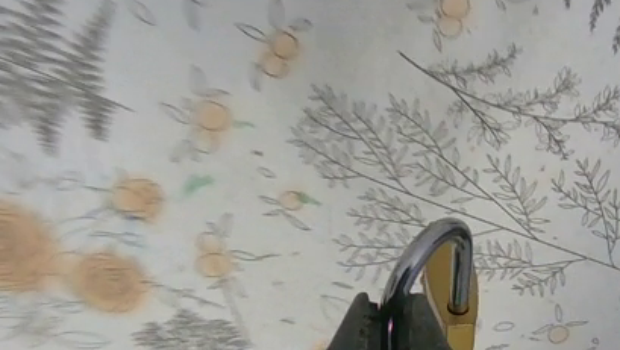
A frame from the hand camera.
> From where the camera is, is the small brass padlock at (452, 296) the more distant one compared to the spot at pixel (604, 11)? Format: JSON
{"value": false}
> What's the depth to the spot at pixel (209, 68) in millimetres? Format: JSON
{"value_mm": 239}
> If I'm looking through this camera, how far away is the spot at pixel (41, 329) in millimetres? Format: JSON
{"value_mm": 279}
> Depth to the spot at pixel (587, 309), please. Use millimetres. Format: JSON
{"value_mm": 271}
